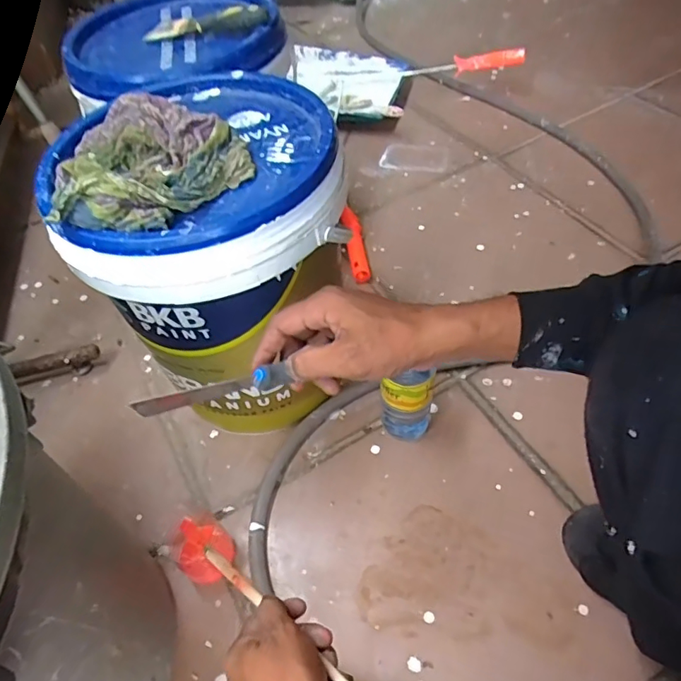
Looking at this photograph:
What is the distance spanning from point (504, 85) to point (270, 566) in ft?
3.724

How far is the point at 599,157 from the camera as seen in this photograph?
1.007 m

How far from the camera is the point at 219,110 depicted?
61.0 cm

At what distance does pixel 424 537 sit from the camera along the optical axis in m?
0.628

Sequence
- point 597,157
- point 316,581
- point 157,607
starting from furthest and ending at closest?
point 597,157, point 316,581, point 157,607

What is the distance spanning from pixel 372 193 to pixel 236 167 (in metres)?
0.596

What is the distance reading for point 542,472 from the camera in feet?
2.168

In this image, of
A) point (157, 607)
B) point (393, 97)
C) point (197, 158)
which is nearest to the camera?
point (197, 158)

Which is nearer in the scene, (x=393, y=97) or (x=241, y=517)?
(x=241, y=517)

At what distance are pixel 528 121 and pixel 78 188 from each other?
991mm

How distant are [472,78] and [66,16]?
1.427 meters

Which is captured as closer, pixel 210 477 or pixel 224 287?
pixel 224 287

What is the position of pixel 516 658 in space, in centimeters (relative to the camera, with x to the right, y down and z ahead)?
(18.7, 33.9, 54.6)

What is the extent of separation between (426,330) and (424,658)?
40.0cm

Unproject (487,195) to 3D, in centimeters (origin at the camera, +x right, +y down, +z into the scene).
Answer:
(28.4, -28.0, 99.0)

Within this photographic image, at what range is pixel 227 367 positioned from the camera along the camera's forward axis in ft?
1.931

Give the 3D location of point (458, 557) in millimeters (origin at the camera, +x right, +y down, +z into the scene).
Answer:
(140, 258, 611)

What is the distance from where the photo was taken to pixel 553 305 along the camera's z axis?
1.227ft

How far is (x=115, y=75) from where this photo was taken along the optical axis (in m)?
0.639

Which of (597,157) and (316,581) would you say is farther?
(597,157)

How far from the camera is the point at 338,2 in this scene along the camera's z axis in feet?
5.248

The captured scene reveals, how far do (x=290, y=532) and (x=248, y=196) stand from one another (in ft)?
1.346

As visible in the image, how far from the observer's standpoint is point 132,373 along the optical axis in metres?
0.815
